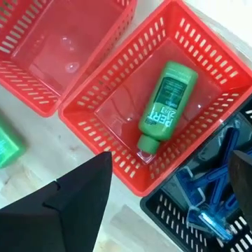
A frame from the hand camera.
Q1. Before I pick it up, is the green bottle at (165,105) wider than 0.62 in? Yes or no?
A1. yes

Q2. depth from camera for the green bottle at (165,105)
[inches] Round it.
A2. 9 in

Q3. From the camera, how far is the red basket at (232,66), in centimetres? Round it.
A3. 21 cm

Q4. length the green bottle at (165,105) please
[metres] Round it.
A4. 0.10 m

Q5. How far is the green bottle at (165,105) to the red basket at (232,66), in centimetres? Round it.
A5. 7 cm

